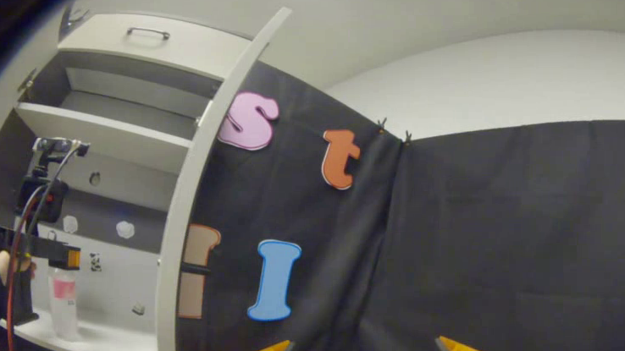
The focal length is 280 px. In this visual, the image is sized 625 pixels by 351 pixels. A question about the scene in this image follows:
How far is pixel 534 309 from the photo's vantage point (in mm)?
454

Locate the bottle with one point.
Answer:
(63, 303)

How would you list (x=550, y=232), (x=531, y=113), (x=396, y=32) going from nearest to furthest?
(x=550, y=232)
(x=531, y=113)
(x=396, y=32)

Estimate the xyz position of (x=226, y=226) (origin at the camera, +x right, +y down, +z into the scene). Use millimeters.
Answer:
(-275, 169, 813)

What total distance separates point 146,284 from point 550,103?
1.57m

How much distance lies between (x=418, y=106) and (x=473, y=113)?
321 millimetres

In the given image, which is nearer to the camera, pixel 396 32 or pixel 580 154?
pixel 580 154

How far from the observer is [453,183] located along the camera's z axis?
85.8 cm

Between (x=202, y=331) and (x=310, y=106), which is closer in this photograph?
(x=202, y=331)

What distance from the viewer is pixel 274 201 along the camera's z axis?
2.957 feet

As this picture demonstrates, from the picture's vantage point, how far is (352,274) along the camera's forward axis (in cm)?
93.3

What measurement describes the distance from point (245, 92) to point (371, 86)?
1.04m

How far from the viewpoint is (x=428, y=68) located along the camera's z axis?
4.608 feet

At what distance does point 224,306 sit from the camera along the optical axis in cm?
75.5

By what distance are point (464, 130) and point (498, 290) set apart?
77.8 cm

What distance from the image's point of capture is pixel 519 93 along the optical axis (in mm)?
912

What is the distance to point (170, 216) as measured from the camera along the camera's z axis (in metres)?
0.20

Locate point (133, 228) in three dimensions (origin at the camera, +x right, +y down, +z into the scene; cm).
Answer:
(-46.5, 11.9, 57.3)
